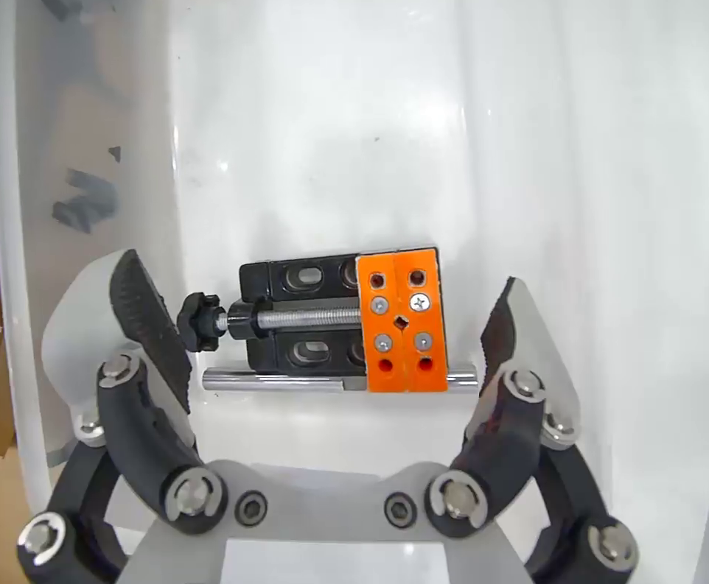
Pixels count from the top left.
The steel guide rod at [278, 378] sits 0.194 metres from the camera.
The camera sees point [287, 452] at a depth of 0.208 metres.
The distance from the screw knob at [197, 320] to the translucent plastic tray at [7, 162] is 0.107 metres.
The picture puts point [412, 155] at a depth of 0.181 metres.
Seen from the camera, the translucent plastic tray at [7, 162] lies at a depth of 0.119 metres.
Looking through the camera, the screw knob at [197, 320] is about 0.179 metres away.
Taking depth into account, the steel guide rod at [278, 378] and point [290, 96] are 0.158 metres apart.
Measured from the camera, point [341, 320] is 0.168 metres away.
